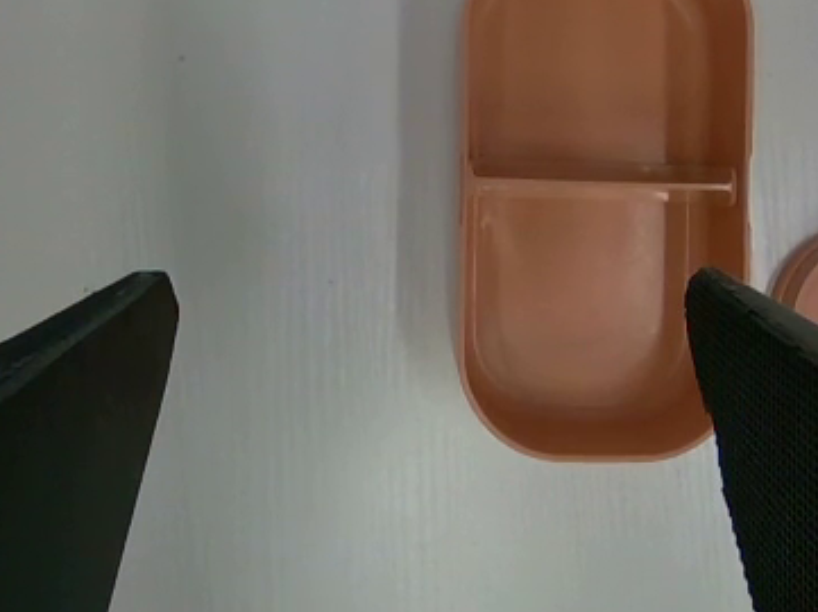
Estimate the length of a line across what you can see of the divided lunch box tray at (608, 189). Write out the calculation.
Real span ≈ 10.3 cm
Opposite edges: (460, 189), (747, 191)
Span in the image = sqrt((747 - 460)^2 + (191 - 189)^2) = 287 px
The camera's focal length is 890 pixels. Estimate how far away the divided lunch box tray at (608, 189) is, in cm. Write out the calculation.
Depth = focal length * real span / span in the image = 890 * 10.3 / 287 = 31.9 cm
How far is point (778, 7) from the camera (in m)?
0.350
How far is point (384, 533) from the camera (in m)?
0.344
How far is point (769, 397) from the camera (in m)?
0.112
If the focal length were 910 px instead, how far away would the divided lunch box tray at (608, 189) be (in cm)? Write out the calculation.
Depth = focal length * real span / span in the image = 910 * 10.3 / 287 = 32.7 cm
